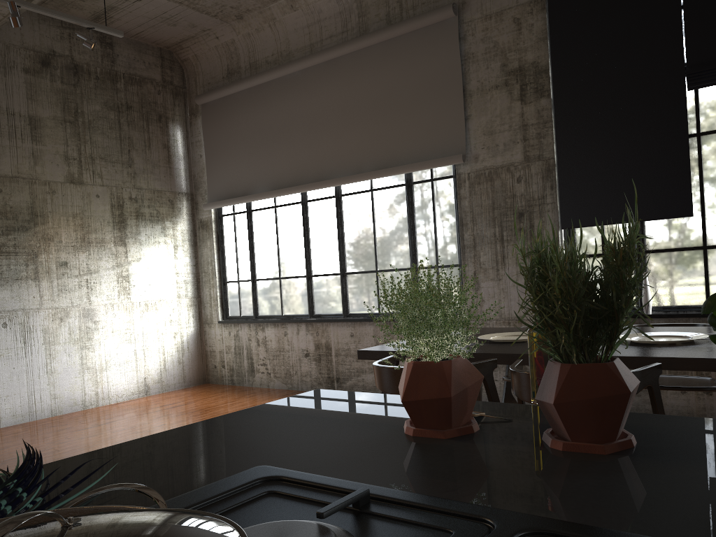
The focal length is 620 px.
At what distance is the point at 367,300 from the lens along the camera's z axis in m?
8.05

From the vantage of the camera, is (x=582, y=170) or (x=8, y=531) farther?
(x=582, y=170)

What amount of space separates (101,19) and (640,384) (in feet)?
27.5

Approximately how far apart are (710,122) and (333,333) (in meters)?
4.91

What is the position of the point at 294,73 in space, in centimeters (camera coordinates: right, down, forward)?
(-87, -293, 842)

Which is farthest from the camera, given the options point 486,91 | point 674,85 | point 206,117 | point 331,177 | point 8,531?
point 206,117

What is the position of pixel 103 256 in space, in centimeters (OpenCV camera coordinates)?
(-354, -45, 861)

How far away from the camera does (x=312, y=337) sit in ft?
28.0

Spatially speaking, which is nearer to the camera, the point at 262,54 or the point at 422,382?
the point at 422,382

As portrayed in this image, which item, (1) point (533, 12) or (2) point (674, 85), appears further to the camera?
(1) point (533, 12)

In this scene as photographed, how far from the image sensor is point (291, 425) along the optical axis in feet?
3.65

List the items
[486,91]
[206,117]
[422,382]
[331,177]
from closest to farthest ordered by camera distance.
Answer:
[422,382], [486,91], [331,177], [206,117]

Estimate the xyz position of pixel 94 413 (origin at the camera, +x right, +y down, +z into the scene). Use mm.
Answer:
(-3396, 1614, 7996)

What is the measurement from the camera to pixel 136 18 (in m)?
8.48

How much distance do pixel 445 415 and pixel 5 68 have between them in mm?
8602

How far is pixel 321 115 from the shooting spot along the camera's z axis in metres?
8.17

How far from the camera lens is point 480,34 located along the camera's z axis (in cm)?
681

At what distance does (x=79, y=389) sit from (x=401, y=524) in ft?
28.1

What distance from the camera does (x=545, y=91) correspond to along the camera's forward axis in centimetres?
640

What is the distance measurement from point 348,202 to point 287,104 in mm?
1666

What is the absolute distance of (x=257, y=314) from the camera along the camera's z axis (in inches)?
366

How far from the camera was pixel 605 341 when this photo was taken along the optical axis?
0.88 metres

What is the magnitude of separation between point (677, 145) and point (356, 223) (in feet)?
12.6
